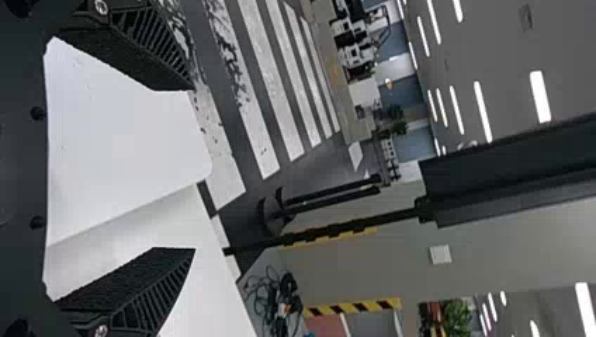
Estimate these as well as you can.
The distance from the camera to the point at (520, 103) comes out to 12.8 feet.
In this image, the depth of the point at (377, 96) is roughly 28.1 feet.
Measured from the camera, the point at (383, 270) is 7.3 feet away.
